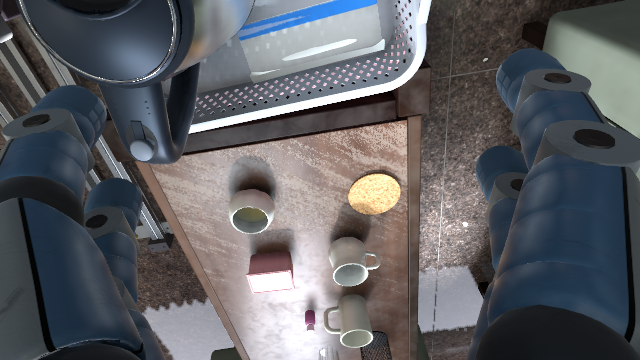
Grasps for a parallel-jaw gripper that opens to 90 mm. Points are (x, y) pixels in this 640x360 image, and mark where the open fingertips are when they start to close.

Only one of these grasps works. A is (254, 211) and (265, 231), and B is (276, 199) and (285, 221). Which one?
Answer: A

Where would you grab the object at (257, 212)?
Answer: [[228, 198], [276, 204]]

